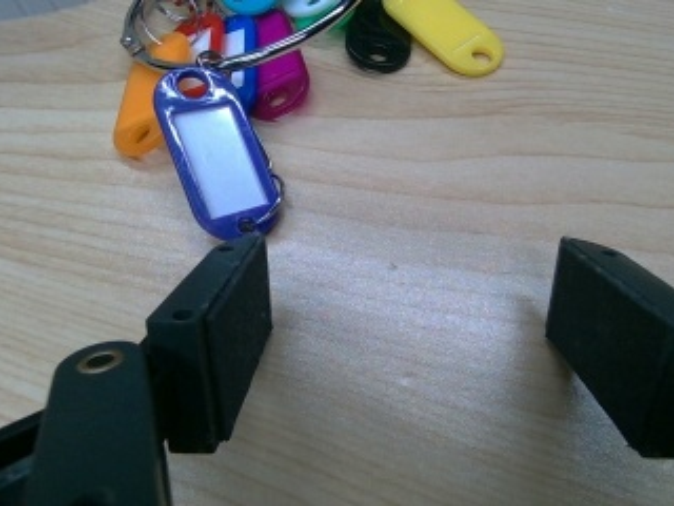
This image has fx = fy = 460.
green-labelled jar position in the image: Not visible
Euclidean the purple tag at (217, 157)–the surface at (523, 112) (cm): 9
